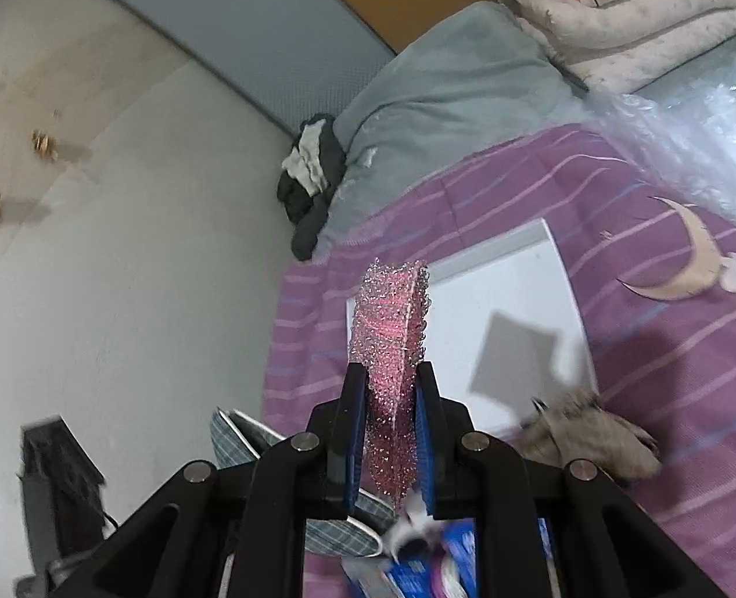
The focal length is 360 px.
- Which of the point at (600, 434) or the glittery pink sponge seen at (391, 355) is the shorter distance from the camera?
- The glittery pink sponge seen at (391, 355)
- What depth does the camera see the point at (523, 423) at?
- 29.0 cm
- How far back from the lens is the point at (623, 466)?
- 18.6 cm
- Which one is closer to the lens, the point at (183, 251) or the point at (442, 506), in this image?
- The point at (442, 506)
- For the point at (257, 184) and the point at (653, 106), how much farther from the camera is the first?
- 58.1 cm
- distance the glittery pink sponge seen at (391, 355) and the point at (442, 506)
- 5.8 cm
